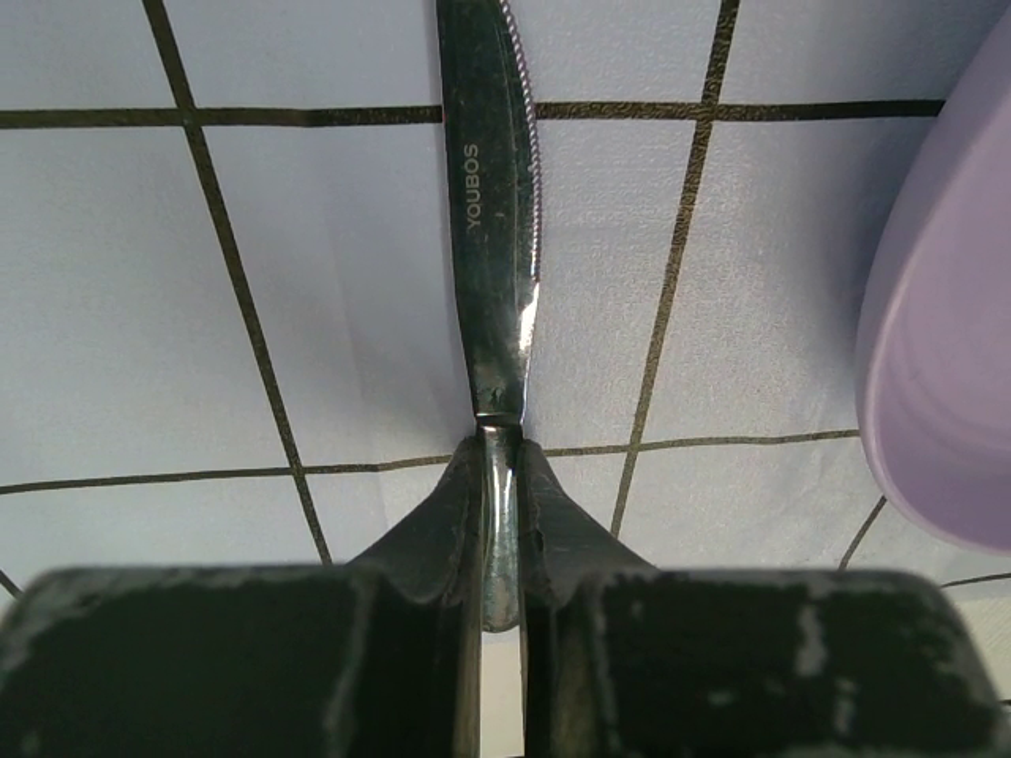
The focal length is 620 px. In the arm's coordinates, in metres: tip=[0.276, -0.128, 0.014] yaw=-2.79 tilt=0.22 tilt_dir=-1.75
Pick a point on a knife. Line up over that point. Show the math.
Knife: at (493, 161)
Spot straight below the gripper: (501, 456)
Gap right in the picture: about 0.000 m
Gap up in the picture: about 0.072 m
Picture right, in the arm's axes = (cos(yaw), sin(yaw)) = (cos(-2.79), sin(-2.79)) = (-0.939, -0.344)
Picture up, in the arm's axes = (-sin(yaw), cos(yaw)) = (0.344, -0.939)
Move = gap right * picture right + gap up * picture up = 0.000 * (-0.939, -0.344) + 0.072 * (0.344, -0.939) = (0.025, -0.068) m
New position = tip + move = (0.276, -0.128) + (0.025, -0.068) = (0.301, -0.196) m
Length of the move = sqrt(0.025^2 + (-0.068)^2) = 0.072 m
Already lined up (within 0.02 m)? 0.072 >= 0.02, so no
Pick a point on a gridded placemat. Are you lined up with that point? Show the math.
Gridded placemat: at (233, 382)
Spot straight below the gripper: (501, 456)
Gap right in the picture: about -0.056 m
Gap up in the picture: about 0.028 m
Picture right, in the arm's axes = (cos(yaw), sin(yaw)) = (cos(-2.79), sin(-2.79)) = (-0.939, -0.344)
Picture up, in the arm's axes = (-sin(yaw), cos(yaw)) = (0.344, -0.939)
Move = gap right * picture right + gap up * picture up = -0.056 * (-0.939, -0.344) + 0.028 * (0.344, -0.939) = (0.062, -0.007) m
New position = tip + move = (0.276, -0.128) + (0.062, -0.007) = (0.338, -0.135) m
Length of the move = sqrt(0.062^2 + (-0.007)^2) = 0.062 m
Lined up (within 0.02 m)? 0.062 >= 0.02, so no
